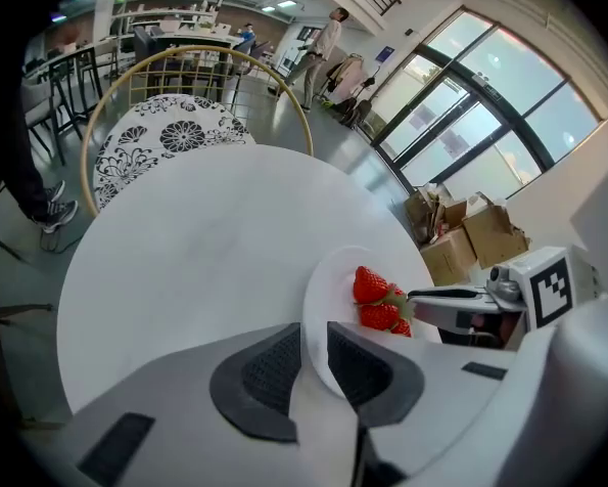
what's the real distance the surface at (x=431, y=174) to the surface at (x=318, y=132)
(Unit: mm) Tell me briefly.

Approximately 2224 mm.

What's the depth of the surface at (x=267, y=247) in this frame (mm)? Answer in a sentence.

The depth is 143 mm.

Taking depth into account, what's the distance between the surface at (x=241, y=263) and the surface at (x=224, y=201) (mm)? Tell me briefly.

Around 64 mm, point to point.

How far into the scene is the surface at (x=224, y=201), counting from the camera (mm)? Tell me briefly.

140 mm.

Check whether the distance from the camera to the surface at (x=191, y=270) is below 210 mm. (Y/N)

Y

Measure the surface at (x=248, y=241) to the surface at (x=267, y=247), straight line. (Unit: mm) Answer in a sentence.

I'd say 17 mm.

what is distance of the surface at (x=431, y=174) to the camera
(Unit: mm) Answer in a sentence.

I'd say 2247 mm.

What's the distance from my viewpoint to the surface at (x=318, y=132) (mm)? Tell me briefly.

Roughly 2251 mm from the viewpoint.

